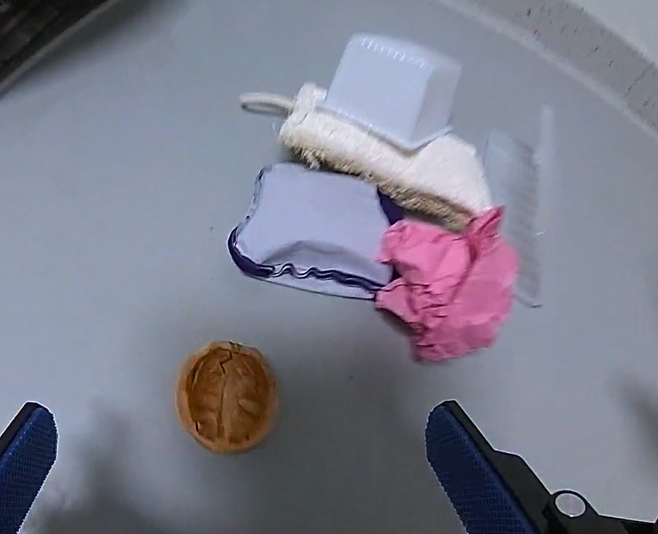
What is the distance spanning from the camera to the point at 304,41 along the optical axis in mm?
270

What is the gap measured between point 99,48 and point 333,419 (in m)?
0.243

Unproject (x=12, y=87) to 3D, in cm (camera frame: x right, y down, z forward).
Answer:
(-17.4, -10.7, 19.6)

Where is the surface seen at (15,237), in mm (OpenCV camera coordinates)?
(-131, -14, 157)

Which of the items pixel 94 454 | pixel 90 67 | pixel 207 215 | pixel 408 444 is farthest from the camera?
pixel 90 67

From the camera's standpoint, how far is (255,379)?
14.7 cm

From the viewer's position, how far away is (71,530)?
114 mm

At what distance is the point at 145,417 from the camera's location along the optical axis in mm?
141

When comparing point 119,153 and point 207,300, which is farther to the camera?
point 119,153

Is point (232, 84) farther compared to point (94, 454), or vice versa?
point (232, 84)

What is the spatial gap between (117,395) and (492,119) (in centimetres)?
27.5

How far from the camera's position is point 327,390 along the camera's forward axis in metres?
0.165

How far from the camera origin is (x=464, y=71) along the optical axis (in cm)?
30.6

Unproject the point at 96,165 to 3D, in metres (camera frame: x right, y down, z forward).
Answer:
(-0.105, -0.048, 0.185)

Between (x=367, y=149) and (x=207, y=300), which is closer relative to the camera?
(x=207, y=300)

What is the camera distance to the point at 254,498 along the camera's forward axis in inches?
5.47

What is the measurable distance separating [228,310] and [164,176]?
2.81 inches

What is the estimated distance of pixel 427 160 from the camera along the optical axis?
0.656ft

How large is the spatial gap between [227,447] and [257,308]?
5.7 centimetres

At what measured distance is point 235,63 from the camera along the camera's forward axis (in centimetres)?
24.3

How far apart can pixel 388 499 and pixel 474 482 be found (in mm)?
74

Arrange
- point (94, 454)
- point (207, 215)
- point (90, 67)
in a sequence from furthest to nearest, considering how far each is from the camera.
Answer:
point (90, 67), point (207, 215), point (94, 454)

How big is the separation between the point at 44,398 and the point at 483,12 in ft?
1.532
